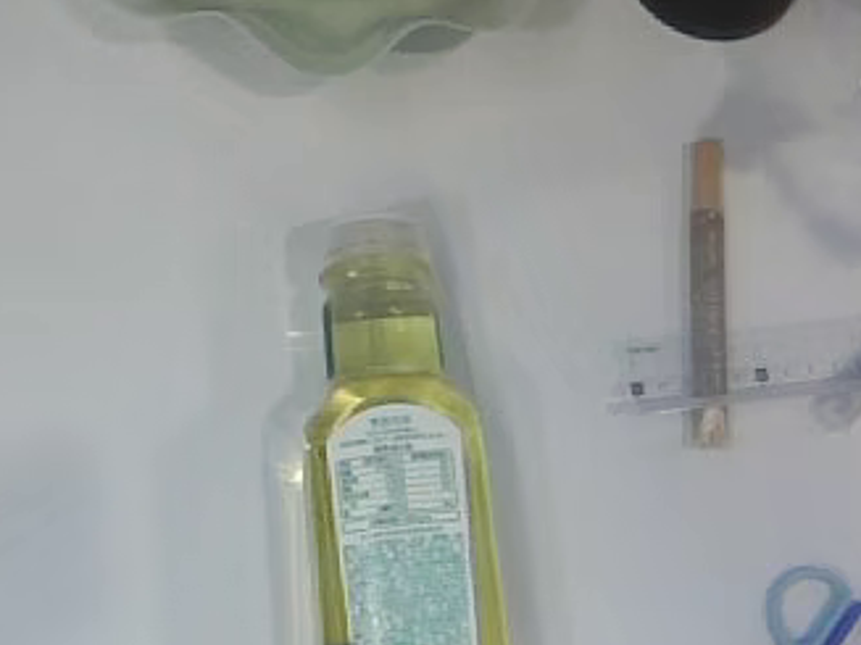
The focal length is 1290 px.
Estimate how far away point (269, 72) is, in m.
0.521
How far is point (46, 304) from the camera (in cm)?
47.9
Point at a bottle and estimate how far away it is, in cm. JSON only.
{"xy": [401, 496], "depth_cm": 41.5}
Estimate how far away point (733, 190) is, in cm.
53.7
